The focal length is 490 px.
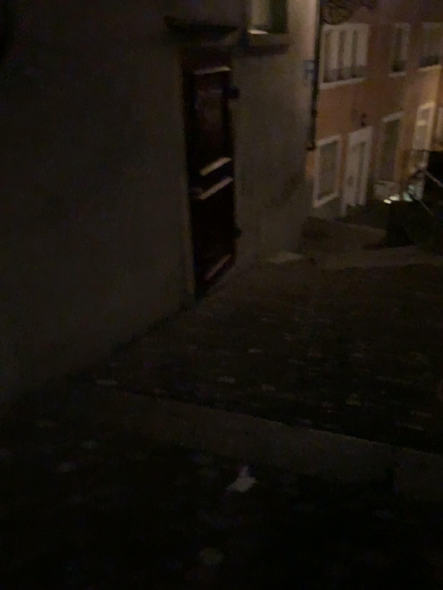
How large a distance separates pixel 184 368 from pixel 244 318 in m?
1.07

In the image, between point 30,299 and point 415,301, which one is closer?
point 30,299

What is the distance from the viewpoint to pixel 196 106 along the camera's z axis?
147 inches

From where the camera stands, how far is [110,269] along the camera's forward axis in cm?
300

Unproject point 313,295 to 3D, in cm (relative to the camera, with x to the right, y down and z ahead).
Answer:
(88, 6, 466)

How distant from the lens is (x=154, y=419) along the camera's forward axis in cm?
230

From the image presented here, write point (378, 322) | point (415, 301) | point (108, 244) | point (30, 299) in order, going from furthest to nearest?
point (415, 301)
point (378, 322)
point (108, 244)
point (30, 299)

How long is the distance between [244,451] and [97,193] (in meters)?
1.60

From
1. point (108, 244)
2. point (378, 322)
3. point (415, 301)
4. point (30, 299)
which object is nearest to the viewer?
point (30, 299)

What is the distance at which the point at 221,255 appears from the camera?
4660 mm

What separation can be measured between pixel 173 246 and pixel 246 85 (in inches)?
75.1

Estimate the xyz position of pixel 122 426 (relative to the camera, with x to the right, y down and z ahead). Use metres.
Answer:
(-0.45, 0.63, 2.24)

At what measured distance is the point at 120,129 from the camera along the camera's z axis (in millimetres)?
2865

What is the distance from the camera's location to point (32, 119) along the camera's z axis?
7.23 ft

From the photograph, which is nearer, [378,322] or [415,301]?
[378,322]

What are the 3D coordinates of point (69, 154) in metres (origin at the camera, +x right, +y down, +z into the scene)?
(-0.76, -0.68, 2.48)

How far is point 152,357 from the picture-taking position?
3113mm

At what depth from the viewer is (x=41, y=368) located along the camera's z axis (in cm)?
250

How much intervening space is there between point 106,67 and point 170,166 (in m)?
0.96

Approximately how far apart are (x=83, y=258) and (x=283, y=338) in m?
1.54

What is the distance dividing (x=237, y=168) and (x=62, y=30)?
8.81 ft

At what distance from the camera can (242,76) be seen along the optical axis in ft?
14.8
